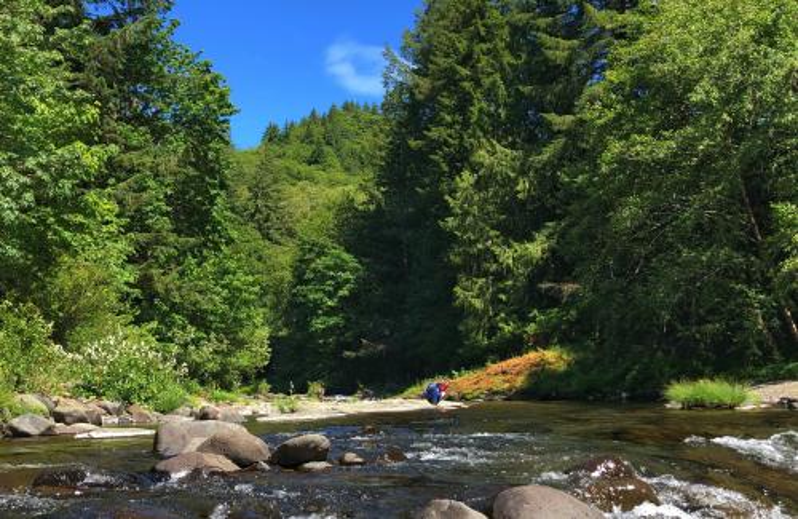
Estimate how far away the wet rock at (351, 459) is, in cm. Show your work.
Opposite edges: (338, 459), (364, 459)
True size ≈ 37.5 cm
Size in pixels = 364 - 338 = 26 px
Focal length ≈ 770 px
Depth = focal length × true size / size in pixels = 770 × 37.5 / 26 = 1110.6 cm
